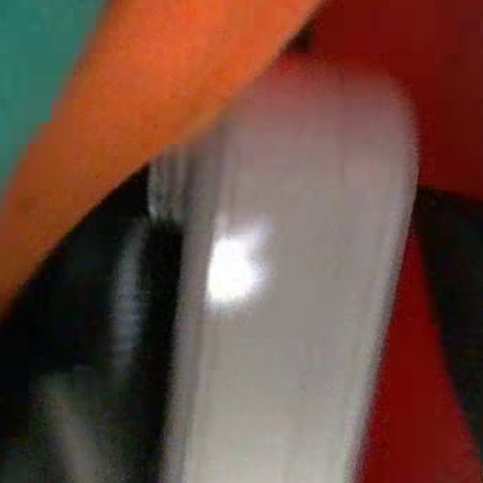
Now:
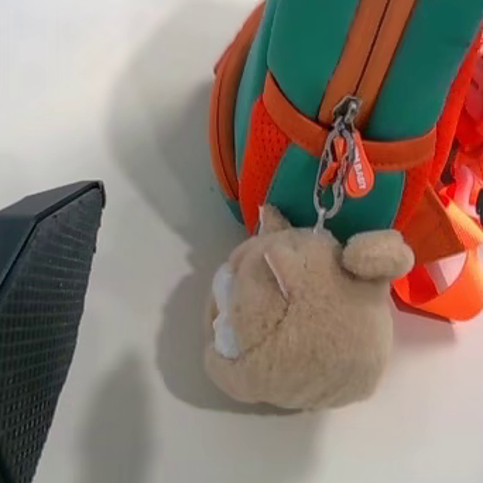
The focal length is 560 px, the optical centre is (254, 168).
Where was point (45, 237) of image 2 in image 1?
on the gripper
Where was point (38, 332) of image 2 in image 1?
on the gripper
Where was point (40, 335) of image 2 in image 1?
on the gripper
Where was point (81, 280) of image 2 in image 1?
on the gripper
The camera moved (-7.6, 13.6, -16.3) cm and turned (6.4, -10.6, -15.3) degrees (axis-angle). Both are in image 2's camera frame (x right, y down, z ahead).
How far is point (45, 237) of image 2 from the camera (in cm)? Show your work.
Same point in image 1: it moves with the camera, so can't triangulate
Estimated depth ~ 7.7 cm
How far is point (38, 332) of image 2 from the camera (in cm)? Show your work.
Same point in image 1: it moves with the camera, so can't triangulate
Estimated depth ~ 7.4 cm
